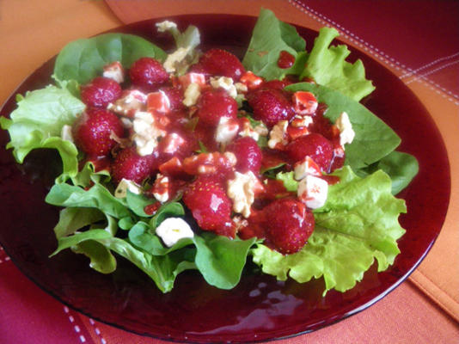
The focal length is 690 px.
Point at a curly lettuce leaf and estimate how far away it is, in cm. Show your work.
Location: (345, 234)
Edges: (279, 279), (394, 198)
Size in the image = sqrt((394 - 279)**2 + (279 - 198)**2) = 141 px
Actual size ~ 7.3 cm
Distance from the camera = focal length * actual size / size in the image = 690 * 7.3 / 141 = 35.7 cm
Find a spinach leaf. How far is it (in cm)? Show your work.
Location: (101, 55)
Edges: (54, 65), (159, 47)
Size in the image = sqrt((159 - 54)**2 + (65 - 47)**2) = 107 px
Actual size ~ 6.7 cm
Distance from the camera = focal length * actual size / size in the image = 690 * 6.7 / 107 = 43.2 cm
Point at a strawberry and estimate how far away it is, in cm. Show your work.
Location: (210, 205)
Edges: (196, 179), (229, 236)
Size in the image = sqrt((229 - 196)**2 + (236 - 179)**2) = 66 px
Actual size ~ 3.3 cm
Distance from the camera = focal length * actual size / size in the image = 690 * 3.3 / 66 = 34.5 cm
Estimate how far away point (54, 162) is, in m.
0.387
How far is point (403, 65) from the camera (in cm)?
51.3
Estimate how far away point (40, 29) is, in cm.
51.2
